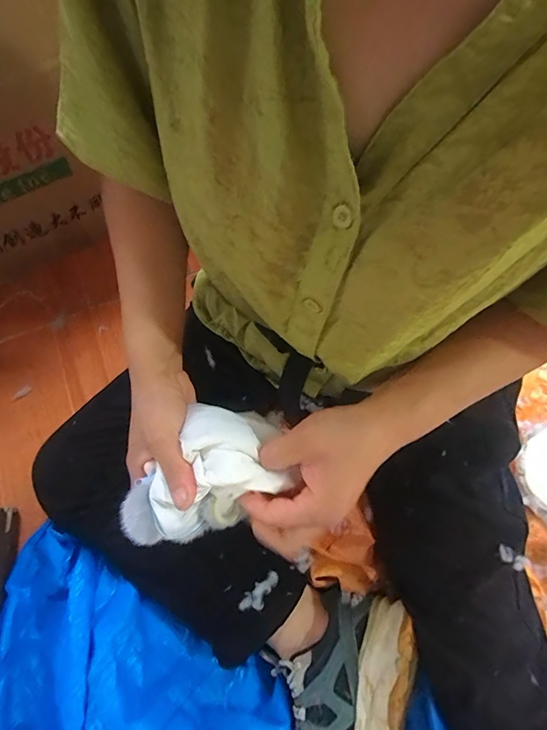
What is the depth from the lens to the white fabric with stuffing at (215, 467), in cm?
31.1
